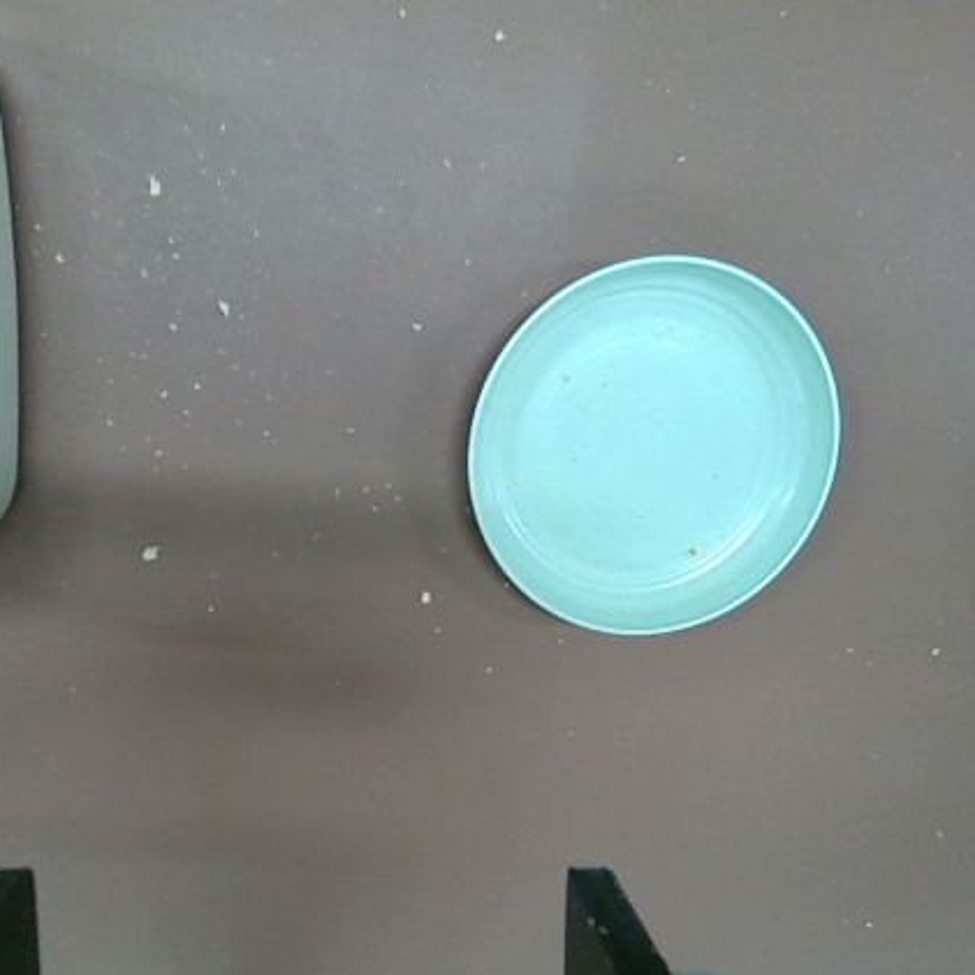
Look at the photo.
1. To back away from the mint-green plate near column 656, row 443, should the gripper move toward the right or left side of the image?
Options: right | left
left
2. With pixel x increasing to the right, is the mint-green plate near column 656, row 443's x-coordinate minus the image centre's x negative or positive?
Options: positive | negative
positive
